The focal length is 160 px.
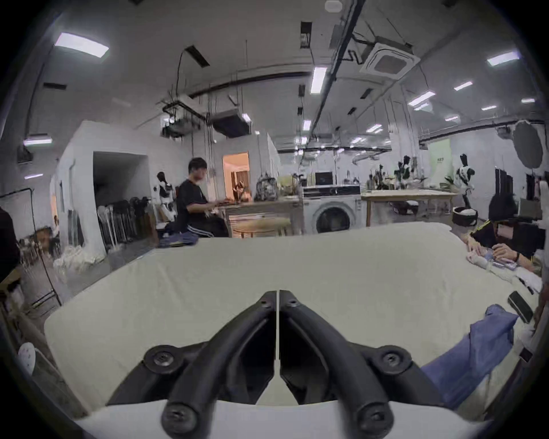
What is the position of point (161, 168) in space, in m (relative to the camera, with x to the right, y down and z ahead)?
(-3.691, -1.678, 4.316)

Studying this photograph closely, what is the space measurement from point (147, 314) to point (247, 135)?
6.868m

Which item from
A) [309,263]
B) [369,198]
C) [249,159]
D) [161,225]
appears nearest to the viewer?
[309,263]

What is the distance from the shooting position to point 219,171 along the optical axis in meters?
6.439

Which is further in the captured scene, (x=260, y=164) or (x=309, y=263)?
(x=260, y=164)

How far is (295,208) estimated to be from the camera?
1752mm

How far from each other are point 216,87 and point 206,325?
15.934 ft

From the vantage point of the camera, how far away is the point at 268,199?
173.7 centimetres

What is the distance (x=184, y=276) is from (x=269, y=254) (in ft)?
1.327

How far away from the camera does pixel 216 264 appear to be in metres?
0.691

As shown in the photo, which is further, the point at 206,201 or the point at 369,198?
the point at 206,201

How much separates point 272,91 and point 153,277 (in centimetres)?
784.8

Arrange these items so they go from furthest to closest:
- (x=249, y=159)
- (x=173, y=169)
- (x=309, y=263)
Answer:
(x=249, y=159) → (x=173, y=169) → (x=309, y=263)

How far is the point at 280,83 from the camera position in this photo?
16.945 ft

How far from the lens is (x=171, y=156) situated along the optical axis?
476.7 cm

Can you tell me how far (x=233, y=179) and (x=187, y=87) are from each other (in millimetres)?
4190

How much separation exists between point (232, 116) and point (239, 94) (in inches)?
88.43

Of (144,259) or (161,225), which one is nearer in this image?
(144,259)

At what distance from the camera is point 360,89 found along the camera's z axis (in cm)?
520.8

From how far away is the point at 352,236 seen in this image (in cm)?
89.9

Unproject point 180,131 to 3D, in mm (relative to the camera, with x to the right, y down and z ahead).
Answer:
(-3484, -3281, 4829)

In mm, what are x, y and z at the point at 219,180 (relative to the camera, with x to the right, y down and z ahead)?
(-2324, -1656, 6516)

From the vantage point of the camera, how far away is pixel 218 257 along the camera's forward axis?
2.515 feet
